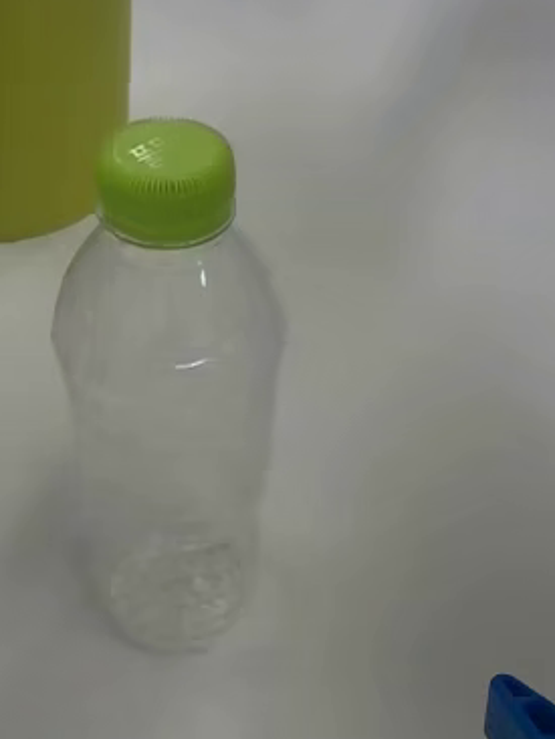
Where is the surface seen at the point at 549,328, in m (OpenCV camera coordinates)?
(0.151, -0.022, 0.463)

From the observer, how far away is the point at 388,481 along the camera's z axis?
379 mm

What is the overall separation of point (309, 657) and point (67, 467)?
0.474ft

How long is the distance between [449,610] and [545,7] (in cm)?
60.4

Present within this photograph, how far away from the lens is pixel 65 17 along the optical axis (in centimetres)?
40.5

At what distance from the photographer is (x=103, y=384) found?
0.20m

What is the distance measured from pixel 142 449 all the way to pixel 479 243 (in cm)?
35.3

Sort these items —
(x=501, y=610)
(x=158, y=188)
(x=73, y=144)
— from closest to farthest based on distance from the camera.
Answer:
(x=158, y=188) < (x=501, y=610) < (x=73, y=144)

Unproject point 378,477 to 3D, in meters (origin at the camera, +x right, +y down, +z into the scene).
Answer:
(0.048, 0.052, 0.380)

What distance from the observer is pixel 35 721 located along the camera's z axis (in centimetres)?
28.5

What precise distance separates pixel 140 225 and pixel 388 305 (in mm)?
303

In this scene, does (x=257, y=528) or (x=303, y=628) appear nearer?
(x=303, y=628)

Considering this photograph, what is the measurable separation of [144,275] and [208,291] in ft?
0.05

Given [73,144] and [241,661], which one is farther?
[73,144]

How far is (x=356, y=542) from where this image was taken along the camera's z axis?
0.35 m

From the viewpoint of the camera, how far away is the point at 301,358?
1.412 feet

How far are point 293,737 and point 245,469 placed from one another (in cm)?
12.4

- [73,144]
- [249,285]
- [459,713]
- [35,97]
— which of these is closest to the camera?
[249,285]

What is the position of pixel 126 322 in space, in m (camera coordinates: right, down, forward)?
(-0.036, -0.011, 0.190)

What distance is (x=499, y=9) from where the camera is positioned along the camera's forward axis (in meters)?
0.74

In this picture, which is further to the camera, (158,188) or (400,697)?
(400,697)

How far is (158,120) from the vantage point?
184 mm

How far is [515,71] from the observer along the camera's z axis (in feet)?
2.19
